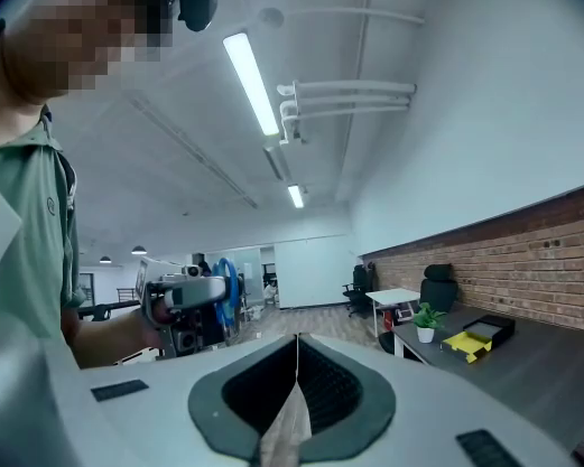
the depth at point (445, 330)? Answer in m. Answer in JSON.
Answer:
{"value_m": 0.68}
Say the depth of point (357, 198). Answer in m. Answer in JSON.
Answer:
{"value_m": 3.74}
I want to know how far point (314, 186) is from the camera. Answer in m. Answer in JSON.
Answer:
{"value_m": 3.88}
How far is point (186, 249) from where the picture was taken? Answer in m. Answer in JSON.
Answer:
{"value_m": 5.13}
